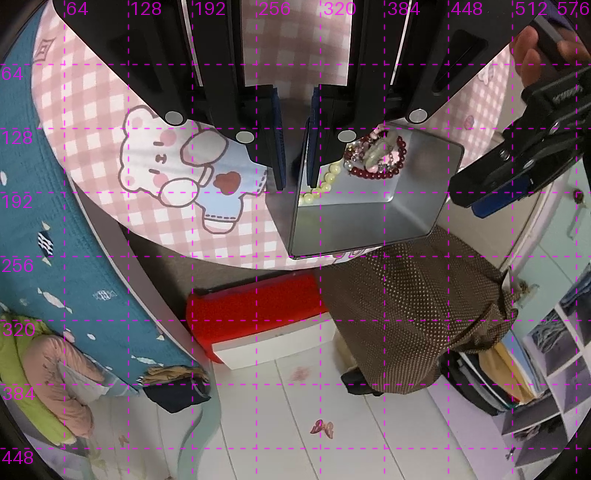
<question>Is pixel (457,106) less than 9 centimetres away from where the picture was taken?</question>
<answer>nope</answer>
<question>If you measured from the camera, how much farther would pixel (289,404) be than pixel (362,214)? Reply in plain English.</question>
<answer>Looks like 77.8 centimetres.</answer>
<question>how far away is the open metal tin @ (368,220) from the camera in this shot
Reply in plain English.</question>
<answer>It's roughly 20.2 centimetres from the lens.</answer>
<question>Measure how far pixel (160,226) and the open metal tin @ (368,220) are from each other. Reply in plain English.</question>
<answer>The distance is about 18.5 centimetres.</answer>
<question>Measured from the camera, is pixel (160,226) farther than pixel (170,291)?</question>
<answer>nope</answer>
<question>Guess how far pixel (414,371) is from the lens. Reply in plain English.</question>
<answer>Roughly 60.6 centimetres.</answer>
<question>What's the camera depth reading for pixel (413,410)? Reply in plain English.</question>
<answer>Looks like 87.8 centimetres.</answer>
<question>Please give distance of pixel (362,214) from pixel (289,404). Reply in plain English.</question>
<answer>About 122.6 centimetres.</answer>
